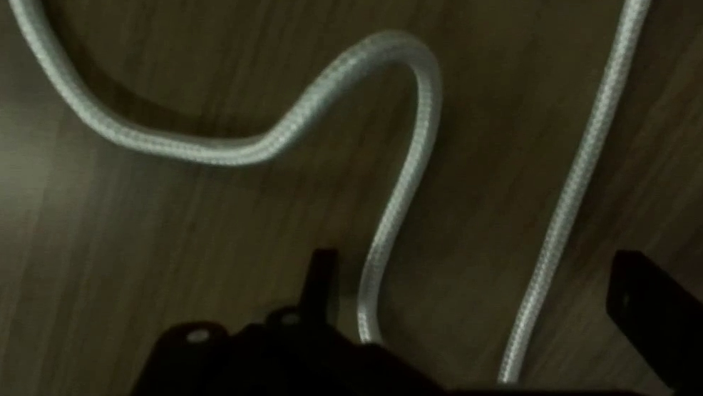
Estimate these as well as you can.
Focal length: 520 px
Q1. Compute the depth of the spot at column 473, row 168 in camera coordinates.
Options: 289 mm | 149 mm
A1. 149 mm

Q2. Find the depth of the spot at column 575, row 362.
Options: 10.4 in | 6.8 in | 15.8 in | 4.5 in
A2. 6.8 in

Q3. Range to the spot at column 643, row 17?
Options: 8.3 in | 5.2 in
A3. 5.2 in

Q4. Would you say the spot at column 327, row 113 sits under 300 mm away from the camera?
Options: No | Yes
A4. Yes

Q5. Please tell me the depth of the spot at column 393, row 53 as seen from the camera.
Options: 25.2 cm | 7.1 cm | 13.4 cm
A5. 13.4 cm

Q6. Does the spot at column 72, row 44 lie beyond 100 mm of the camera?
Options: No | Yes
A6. Yes

